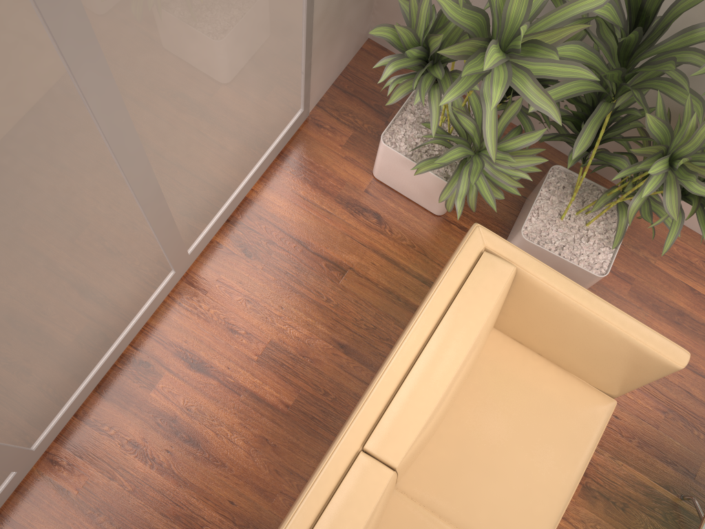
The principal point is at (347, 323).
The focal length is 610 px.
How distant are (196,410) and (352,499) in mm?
1090

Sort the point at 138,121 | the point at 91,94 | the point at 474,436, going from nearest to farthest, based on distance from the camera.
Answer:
the point at 91,94 → the point at 138,121 → the point at 474,436

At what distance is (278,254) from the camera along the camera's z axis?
9.44 feet

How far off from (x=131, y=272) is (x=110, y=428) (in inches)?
28.6

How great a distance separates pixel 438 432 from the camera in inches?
90.8

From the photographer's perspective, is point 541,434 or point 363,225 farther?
point 363,225

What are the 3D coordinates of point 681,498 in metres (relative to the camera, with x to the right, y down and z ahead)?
(1.49, 0.78, 2.73)

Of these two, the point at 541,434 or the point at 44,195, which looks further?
the point at 541,434

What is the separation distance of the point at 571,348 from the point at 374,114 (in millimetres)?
1609

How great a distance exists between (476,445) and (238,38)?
1.67m

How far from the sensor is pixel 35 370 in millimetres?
2083

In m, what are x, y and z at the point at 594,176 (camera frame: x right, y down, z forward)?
(1.28, -0.76, 3.15)

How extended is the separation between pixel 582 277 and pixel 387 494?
57.9 inches

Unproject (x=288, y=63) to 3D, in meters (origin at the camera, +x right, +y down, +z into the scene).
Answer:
(-0.25, -1.07, 2.51)

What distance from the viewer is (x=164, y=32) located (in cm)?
166

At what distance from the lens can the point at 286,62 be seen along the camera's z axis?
249 cm

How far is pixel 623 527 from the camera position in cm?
267

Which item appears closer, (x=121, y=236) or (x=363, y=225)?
(x=121, y=236)

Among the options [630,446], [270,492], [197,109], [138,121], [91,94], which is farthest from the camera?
[630,446]

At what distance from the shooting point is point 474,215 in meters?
3.03

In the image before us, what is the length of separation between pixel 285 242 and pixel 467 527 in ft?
4.94

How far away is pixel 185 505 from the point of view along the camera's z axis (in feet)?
8.32

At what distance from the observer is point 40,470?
8.28 feet
